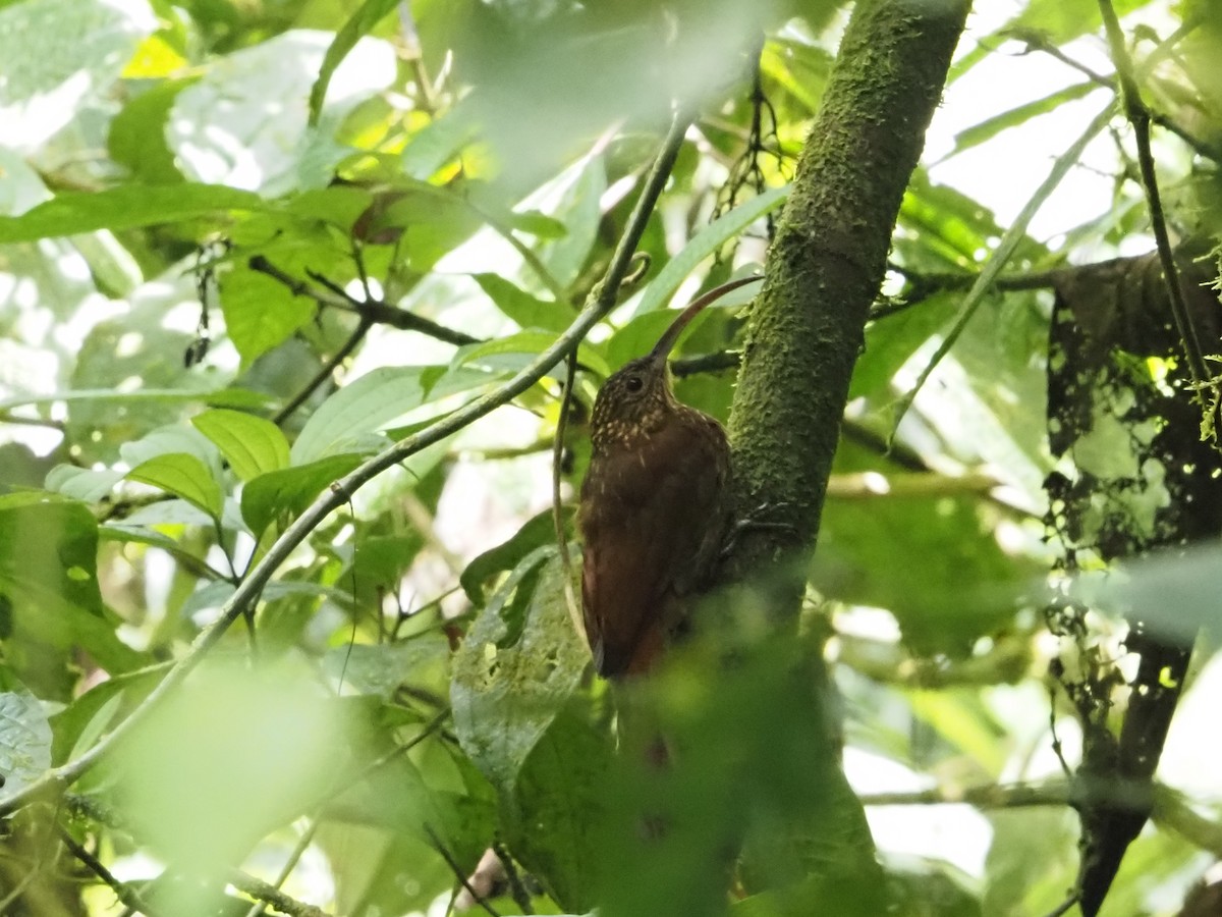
Prompt: Depth of the bare twig located at (360, 306) from the viewer (inches)? No need to be exact. Format: JSON
Response: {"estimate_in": 31}

Prompt: 4 inches: is the leaf with holes located at (515, 670) wider than that? Format: JSON
Response: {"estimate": false}

